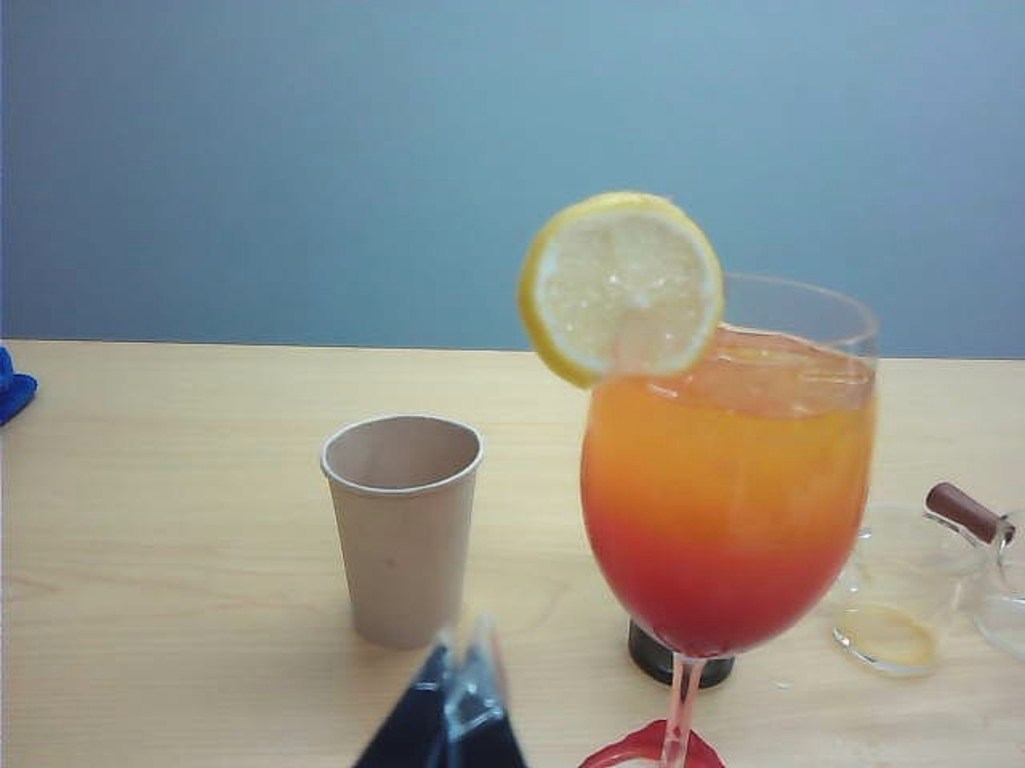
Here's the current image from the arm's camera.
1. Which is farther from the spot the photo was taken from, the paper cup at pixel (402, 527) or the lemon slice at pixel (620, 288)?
The paper cup is further.
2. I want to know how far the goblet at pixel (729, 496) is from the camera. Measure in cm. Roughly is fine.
17 cm or so.
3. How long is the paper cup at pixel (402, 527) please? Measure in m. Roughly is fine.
It measures roughly 0.11 m.
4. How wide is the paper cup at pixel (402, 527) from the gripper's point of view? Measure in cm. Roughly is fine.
Something like 6 cm.
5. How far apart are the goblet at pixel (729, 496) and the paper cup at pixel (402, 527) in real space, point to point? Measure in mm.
My estimate is 178 mm.
